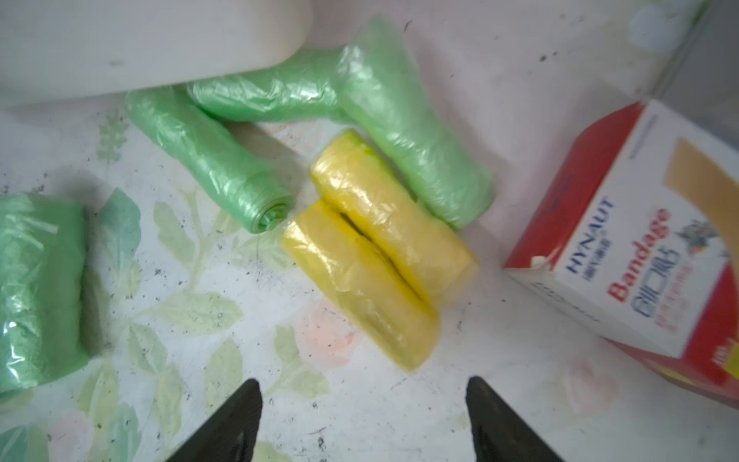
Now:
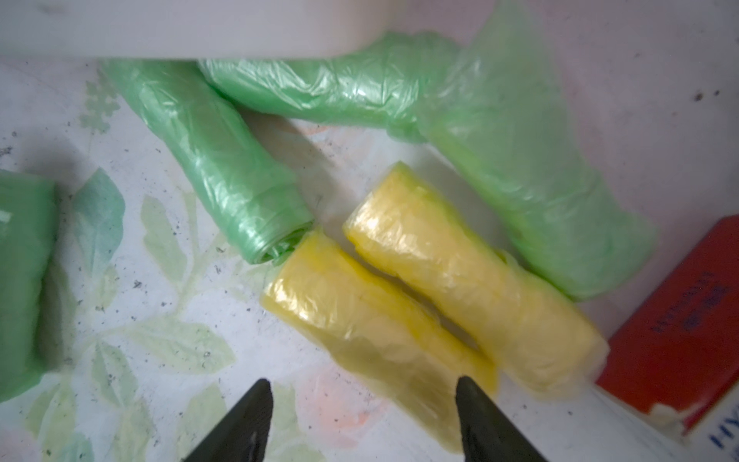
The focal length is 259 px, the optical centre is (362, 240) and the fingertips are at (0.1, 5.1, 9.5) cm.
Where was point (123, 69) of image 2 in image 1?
[143, 109]
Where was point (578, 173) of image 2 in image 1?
[433, 126]
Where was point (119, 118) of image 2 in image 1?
[128, 147]
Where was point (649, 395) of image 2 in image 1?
[531, 256]
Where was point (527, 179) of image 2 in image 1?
[401, 130]
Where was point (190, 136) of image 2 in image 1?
[196, 146]
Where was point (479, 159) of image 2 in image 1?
[370, 117]
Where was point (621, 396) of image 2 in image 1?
[519, 266]
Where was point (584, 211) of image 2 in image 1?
[441, 156]
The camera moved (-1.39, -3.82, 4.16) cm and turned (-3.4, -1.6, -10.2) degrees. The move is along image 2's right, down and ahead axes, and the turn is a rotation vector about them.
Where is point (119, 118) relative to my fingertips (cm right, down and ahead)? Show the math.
Match in image 1: (128, 147)
Lens distortion: small
Corrected for the turn = (128, 147) rotated by (3.4, 1.6, 10.2) degrees = (156, 92)
Shift in x = 156 − 119 = 37 px
Pixels from centre = 156 − 362 = -206 px
Depth = (focal length × move right − pixels from centre × move ahead) ÷ shift = (259 × (-1.39) − (-206) × 4.16) ÷ 37 = (-360.01 − (-856.96)) ÷ 37 = 496.95 ÷ 37 = 13.4 cm
Right of the camera ≈ -12.6 cm
Down from the camera ≈ -6.0 cm
Offset = (right, down, depth) − fingertips = (-12.6, -6.0, 13.4) − (0.1, 5.1, 9.5) = (-12.7, -11.1, 3.9) cm
Between the fingers? no
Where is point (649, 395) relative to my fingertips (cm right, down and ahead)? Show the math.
Match in image 1: (531, 256)
Lens distortion: small
Corrected for the turn = (531, 256) rotated by (3.4, 1.6, 10.2) degrees = (536, 272)
Shift in y = 272 − 395 = -123 px
Pixels from centre = 272 − 240 = 32 px
Depth = (focal length × move down − pixels from centre × move ahead) ÷ shift = (259 × (-3.82) − 32 × 4.16) ÷ (-123) = (-989.38 − 133.12) ÷ (-123) = -1122.5 ÷ (-123) = 9.1 cm
Right of the camera ≈ 10.2 cm
Down from the camera ≈ 5.1 cm
Offset = (right, down, depth) − fingertips = (10.2, 5.1, 9.1) − (0.1, 5.1, 9.5) = (10.1, 0.0, -0.4) cm
Between the fingers? no
